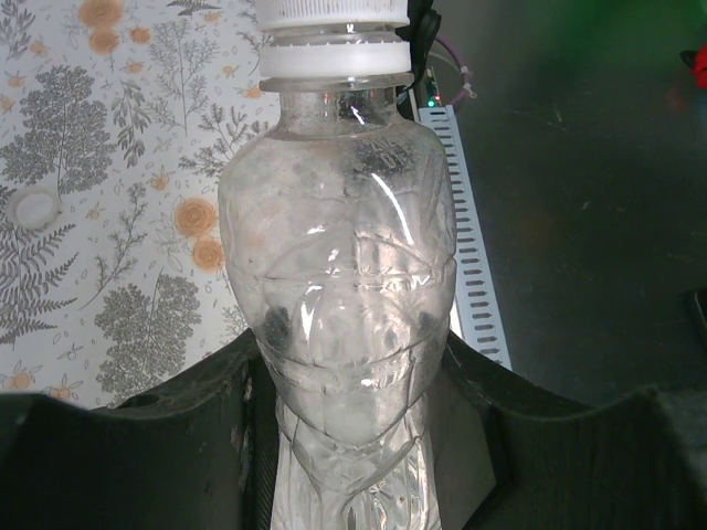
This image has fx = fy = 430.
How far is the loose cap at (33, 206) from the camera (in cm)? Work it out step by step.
True size ≈ 4.4 cm
Opposite edges: (26, 229), (40, 186)
Size in the image = √((40 - 26)² + (229 - 186)²) = 45 px
Depth = focal length · true size / size in the image = 430 · 4.4 / 45 = 42.0 cm
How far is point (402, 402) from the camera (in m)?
0.088
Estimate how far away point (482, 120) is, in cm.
48.3
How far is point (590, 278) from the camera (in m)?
0.431
